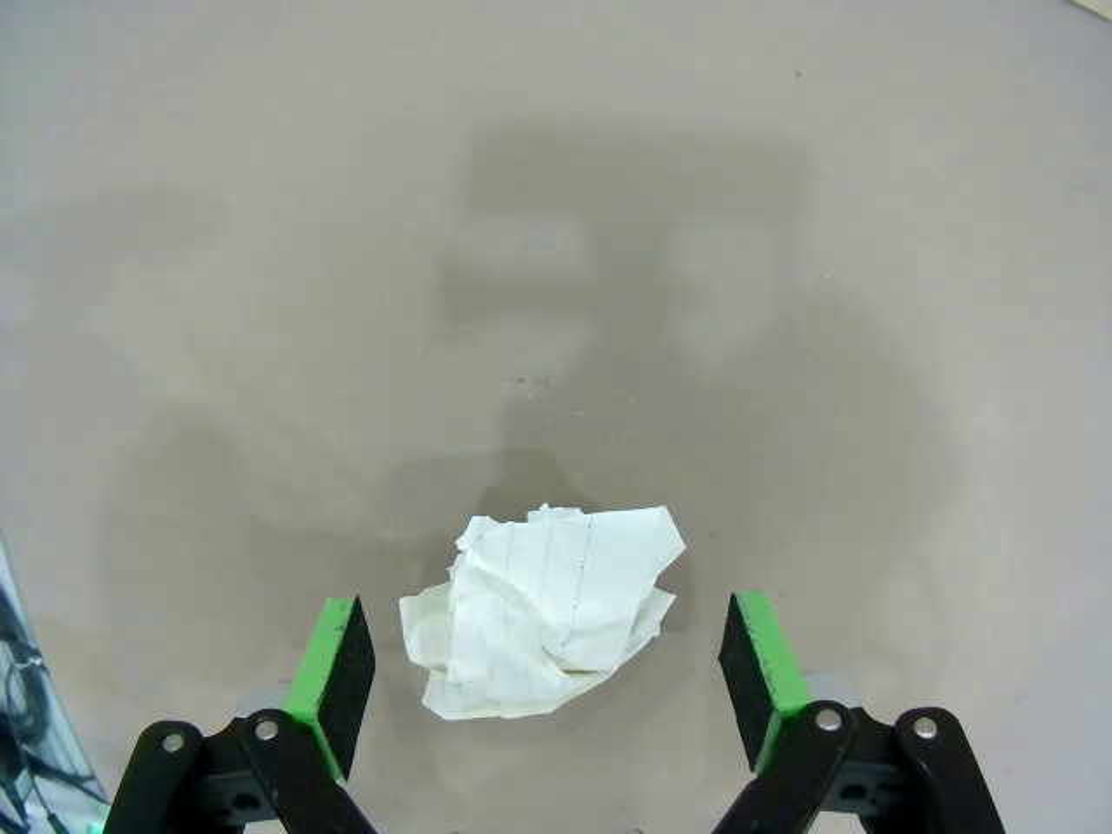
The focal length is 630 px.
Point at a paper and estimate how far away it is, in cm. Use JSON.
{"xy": [546, 603], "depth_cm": 12.5}
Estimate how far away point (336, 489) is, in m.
0.157
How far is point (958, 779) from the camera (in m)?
0.071
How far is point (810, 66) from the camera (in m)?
0.125
